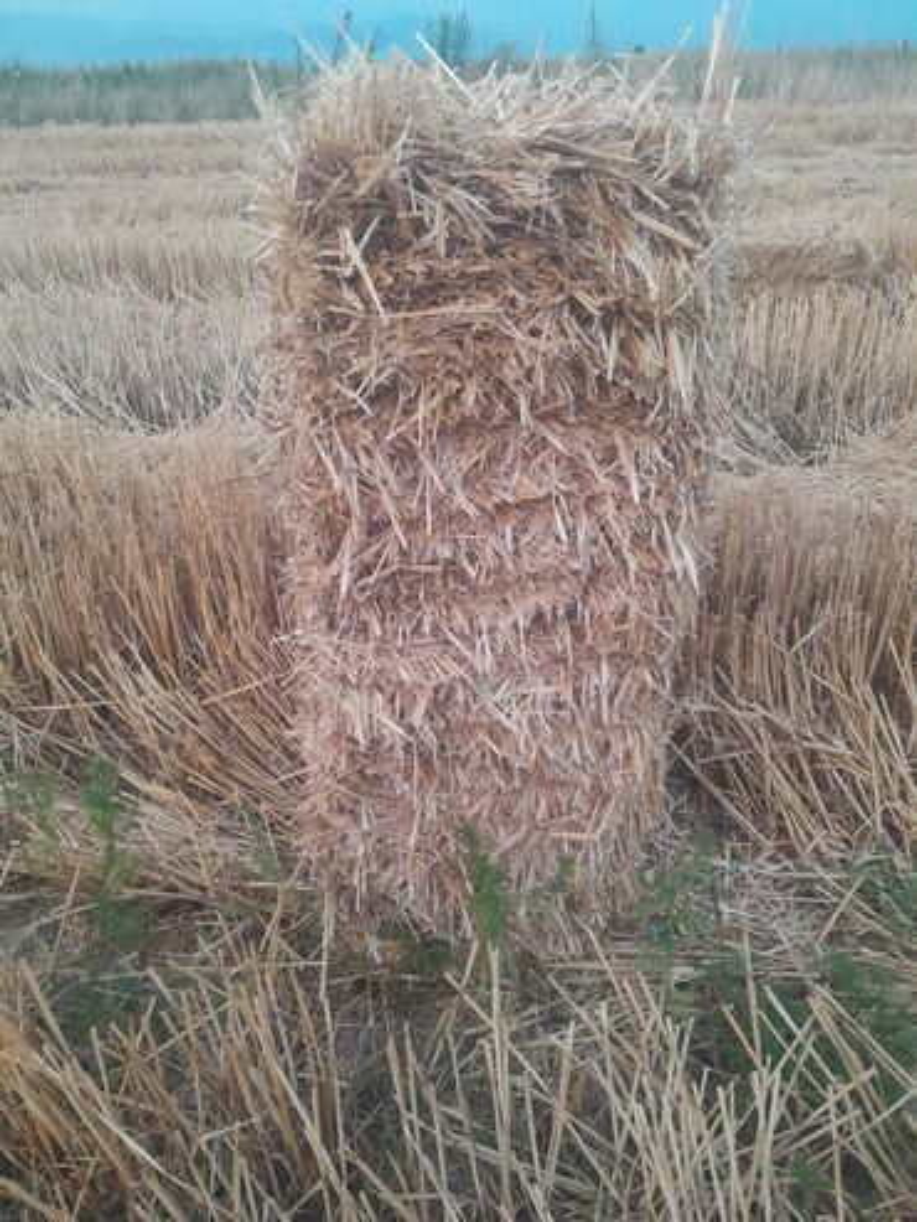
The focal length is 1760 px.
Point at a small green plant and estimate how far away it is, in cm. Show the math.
Position in the image: (107, 915)
Endpoints: (105, 1022), (110, 762)
Size in the image = √((110 - 105)² + (1022 - 762)²) = 260 px
True size ≈ 24.0 cm
Depth = focal length · true size / size in the image = 1760 · 24.0 / 260 = 162.5 cm
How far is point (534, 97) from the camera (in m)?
1.544
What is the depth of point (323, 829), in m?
1.720
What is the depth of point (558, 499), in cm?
154.3
